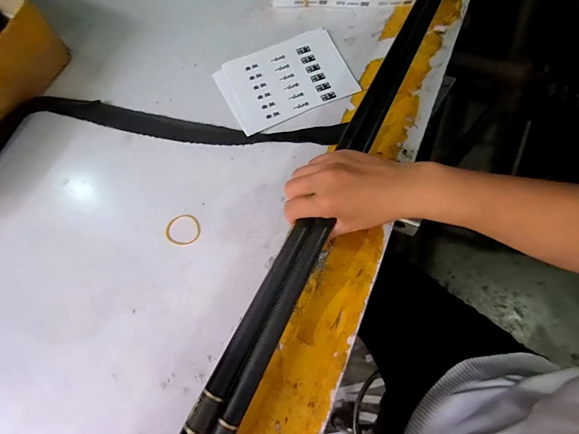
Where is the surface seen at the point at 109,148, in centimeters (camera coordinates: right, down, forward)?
(-24.1, -9.1, 43.3)

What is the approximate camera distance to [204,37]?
0.501 meters

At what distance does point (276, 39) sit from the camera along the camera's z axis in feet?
1.617

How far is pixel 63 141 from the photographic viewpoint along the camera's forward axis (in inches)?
17.25

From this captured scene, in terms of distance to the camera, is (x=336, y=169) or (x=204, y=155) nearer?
(x=336, y=169)

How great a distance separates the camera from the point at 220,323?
345 millimetres

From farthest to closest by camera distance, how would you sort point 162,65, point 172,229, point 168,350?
point 162,65, point 172,229, point 168,350

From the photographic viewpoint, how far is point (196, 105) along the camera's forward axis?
18.01 inches

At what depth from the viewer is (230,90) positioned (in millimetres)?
462

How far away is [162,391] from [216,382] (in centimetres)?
8.2

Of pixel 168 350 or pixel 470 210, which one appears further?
pixel 168 350

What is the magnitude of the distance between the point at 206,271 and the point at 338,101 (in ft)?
0.926

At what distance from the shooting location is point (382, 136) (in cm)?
42.1

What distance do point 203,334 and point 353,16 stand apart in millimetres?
494

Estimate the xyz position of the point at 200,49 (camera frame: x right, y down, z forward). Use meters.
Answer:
(-0.135, -0.254, 0.493)

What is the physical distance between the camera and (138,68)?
48.3 centimetres

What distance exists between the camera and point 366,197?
0.948 feet

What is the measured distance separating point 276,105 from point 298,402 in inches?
14.10

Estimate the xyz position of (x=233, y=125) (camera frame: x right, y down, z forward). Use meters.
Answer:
(-0.076, -0.124, 0.439)

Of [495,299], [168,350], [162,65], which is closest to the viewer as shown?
[168,350]

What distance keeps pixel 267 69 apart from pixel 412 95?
0.207 metres

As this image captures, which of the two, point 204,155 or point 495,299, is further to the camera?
point 495,299

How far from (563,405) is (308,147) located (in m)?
0.342
